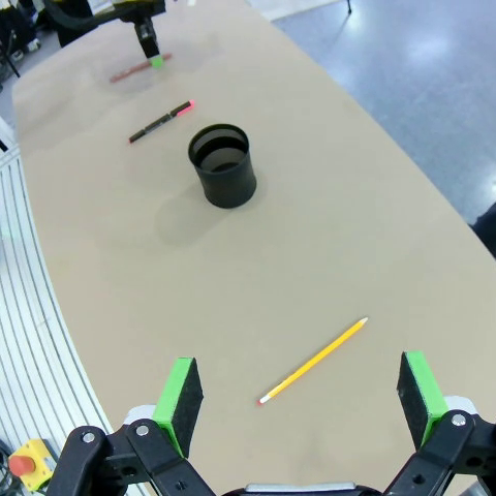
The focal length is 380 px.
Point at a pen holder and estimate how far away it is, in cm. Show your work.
Pixel: (218, 150)
Edges: (199, 174), (249, 157)
Size in pixels = sqrt((249 - 199)**2 + (174 - 157)**2) = 53 px
Actual size ~ 6.9 cm
Distance from the camera = focal length * actual size / size in pixels = 380 * 6.9 / 53 = 49.5 cm
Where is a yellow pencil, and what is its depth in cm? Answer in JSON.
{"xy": [359, 324], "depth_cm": 48.5}
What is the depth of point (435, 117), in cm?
179.4
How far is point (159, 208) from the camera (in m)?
0.555
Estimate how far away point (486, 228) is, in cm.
108.6
